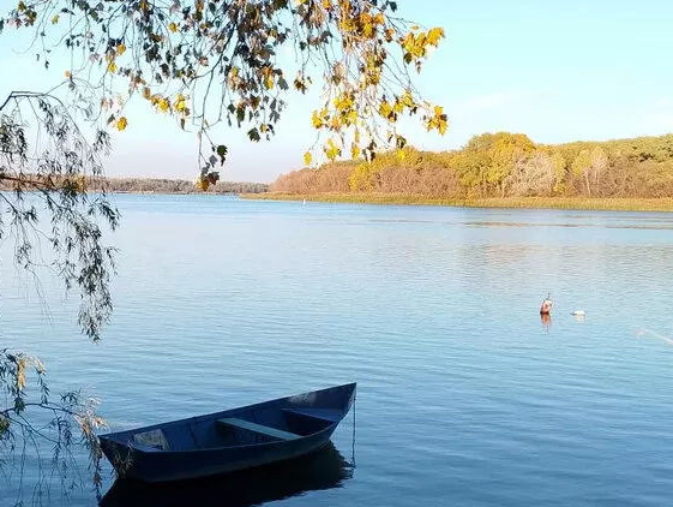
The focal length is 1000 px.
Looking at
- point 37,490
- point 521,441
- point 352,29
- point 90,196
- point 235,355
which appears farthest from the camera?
point 235,355

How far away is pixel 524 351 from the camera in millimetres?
29616

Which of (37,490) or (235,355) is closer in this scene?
(37,490)

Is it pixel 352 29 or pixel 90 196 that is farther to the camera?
pixel 90 196

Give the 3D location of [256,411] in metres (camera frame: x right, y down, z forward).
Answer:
(-1.51, 2.92, 18.60)

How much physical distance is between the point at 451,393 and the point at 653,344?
1083 cm

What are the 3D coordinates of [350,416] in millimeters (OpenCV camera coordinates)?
(268, 3320, 20723)

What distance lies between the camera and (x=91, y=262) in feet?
32.2

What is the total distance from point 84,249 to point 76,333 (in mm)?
20550

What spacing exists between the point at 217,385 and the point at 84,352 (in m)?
5.32

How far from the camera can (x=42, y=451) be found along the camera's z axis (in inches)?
668

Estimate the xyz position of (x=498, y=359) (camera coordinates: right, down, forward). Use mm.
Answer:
(4375, 2890, 28083)

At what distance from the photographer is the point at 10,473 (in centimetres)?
1555

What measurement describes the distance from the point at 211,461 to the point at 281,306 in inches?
824

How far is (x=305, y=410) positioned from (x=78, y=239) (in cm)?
980

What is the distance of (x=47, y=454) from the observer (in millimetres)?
16819

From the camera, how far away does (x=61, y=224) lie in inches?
382

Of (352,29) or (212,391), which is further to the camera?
(212,391)

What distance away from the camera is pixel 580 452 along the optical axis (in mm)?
18634

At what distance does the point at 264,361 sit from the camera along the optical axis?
26.1 meters

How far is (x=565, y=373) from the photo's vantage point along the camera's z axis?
26.5m

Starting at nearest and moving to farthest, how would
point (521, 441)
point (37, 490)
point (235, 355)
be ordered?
point (37, 490)
point (521, 441)
point (235, 355)

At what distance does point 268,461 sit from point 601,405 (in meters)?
9.00
